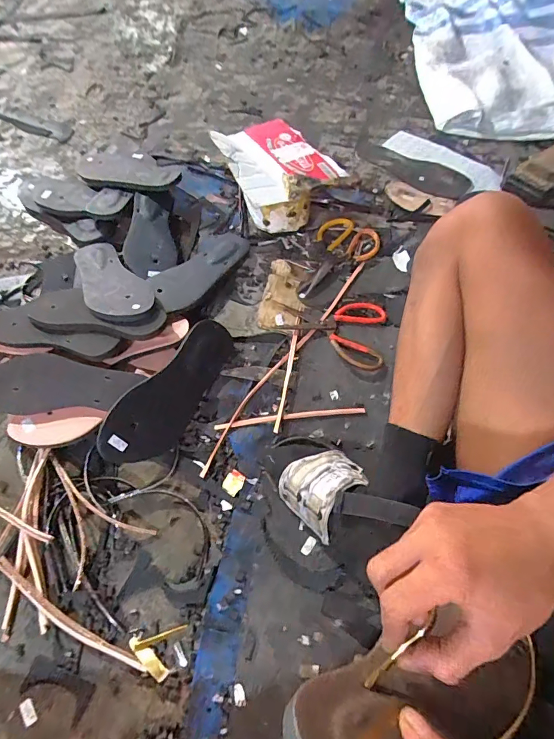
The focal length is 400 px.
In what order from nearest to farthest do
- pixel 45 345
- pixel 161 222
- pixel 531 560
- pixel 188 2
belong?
pixel 531 560 < pixel 45 345 < pixel 161 222 < pixel 188 2

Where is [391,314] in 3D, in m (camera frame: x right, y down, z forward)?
(0.203, -0.097, 0.718)

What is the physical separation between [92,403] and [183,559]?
0.25 metres

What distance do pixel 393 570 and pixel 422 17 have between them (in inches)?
63.95

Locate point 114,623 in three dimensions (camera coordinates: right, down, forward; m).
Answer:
(-0.198, 0.311, 0.494)

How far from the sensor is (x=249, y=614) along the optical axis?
496mm

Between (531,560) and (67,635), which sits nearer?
(531,560)

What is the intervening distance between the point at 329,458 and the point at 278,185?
0.49m

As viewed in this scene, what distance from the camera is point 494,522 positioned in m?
0.25

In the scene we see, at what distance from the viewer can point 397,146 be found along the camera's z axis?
0.94 m

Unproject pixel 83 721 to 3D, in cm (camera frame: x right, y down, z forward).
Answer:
(-21.6, 39.4, 45.1)

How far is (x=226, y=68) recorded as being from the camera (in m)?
1.03

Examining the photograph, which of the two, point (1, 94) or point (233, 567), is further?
point (1, 94)

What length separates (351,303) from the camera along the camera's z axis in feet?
2.37

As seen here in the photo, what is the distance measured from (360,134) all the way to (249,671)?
1.07 metres

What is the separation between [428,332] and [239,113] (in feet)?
2.73

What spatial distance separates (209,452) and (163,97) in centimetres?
89.3

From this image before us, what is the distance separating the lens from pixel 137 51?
1.07 metres

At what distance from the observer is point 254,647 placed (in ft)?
1.56

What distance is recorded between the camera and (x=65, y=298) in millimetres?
656

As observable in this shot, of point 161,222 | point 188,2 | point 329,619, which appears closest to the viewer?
point 329,619

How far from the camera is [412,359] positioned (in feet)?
1.47

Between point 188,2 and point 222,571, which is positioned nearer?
point 222,571
